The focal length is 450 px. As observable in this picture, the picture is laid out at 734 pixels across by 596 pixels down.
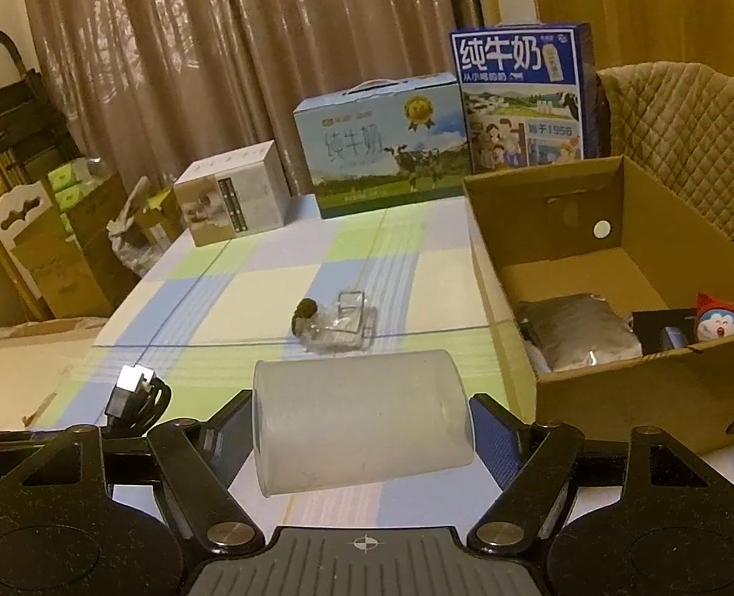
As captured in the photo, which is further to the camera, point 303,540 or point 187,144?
point 187,144

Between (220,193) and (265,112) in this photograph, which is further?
(265,112)

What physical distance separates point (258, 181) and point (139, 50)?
1.284 meters

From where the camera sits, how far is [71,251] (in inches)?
46.39

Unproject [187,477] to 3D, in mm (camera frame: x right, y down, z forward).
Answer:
(-32, 32, 73)

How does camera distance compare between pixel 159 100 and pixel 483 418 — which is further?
pixel 159 100

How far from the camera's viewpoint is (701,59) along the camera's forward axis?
2.066ft

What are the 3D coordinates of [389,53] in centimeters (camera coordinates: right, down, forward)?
(7.8, -85.2, 144.8)

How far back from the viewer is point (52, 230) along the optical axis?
3.771 ft

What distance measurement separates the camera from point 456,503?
0.324 meters

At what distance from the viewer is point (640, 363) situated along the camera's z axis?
0.229 meters

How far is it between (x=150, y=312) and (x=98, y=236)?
2.626 ft

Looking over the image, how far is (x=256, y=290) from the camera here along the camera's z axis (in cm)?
65.8

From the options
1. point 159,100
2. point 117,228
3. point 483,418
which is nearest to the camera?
point 483,418

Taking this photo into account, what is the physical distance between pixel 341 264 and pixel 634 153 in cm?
56.6

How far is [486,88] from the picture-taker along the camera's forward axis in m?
0.685

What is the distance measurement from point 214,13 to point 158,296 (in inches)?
49.25

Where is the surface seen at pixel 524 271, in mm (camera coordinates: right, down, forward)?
(196, -32, 550)

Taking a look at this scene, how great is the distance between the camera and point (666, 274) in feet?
1.406

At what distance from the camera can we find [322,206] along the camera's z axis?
79.3 cm

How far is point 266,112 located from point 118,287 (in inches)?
32.40

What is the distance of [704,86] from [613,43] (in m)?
0.199

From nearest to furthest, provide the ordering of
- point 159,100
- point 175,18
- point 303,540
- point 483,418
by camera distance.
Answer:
point 303,540
point 483,418
point 175,18
point 159,100
